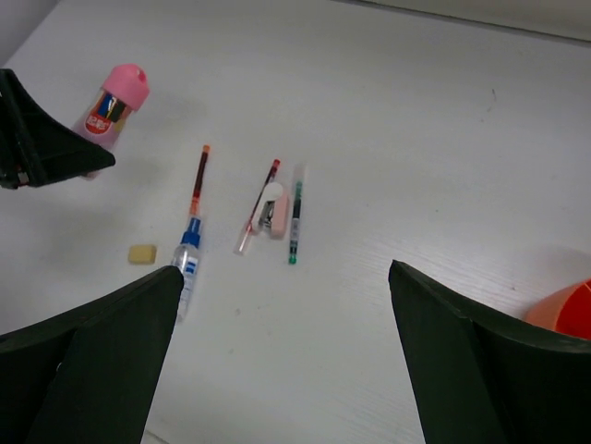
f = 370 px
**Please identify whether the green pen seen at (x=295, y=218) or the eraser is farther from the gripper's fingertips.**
eraser

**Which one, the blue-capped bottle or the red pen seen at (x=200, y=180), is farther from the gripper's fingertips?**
red pen

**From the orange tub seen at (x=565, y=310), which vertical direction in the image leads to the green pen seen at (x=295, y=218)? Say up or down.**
up

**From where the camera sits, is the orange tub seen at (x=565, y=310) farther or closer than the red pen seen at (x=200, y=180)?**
closer

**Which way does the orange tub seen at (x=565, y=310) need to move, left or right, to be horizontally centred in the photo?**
left

